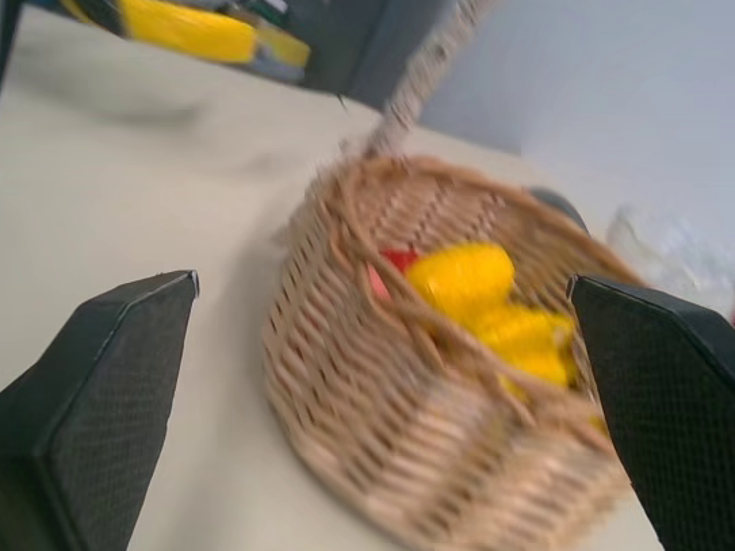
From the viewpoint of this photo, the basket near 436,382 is 18.6 cm away.
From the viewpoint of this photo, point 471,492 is 19.9 cm away.
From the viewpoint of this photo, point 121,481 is 6.6 cm away.
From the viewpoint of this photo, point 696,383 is 6.9 cm away.
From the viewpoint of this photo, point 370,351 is 19.9 cm away.
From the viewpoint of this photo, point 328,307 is 21.4 cm away.
